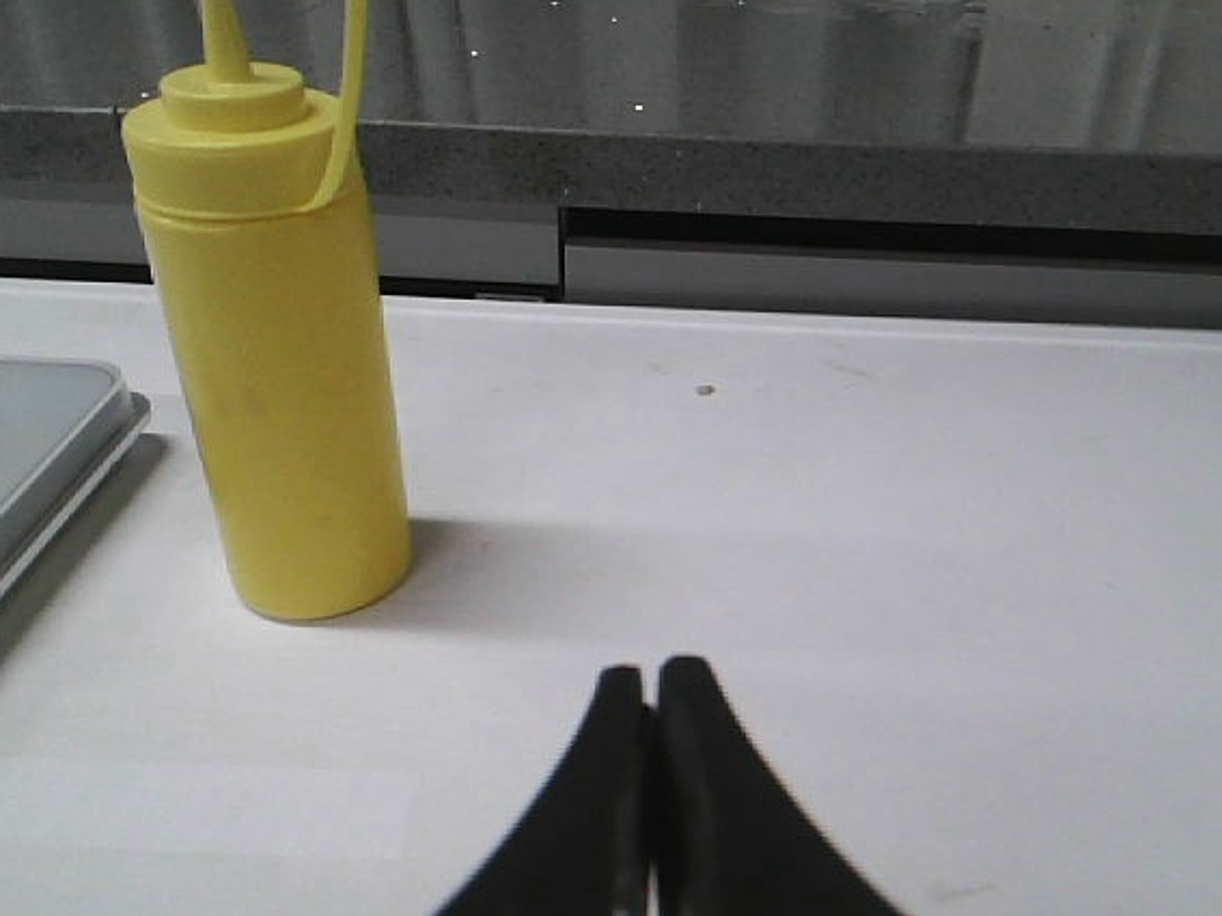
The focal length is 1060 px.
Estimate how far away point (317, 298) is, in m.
0.303
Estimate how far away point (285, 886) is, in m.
0.277
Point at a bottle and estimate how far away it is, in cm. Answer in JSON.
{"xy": [255, 214], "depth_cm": 28.4}
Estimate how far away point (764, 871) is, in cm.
7.4
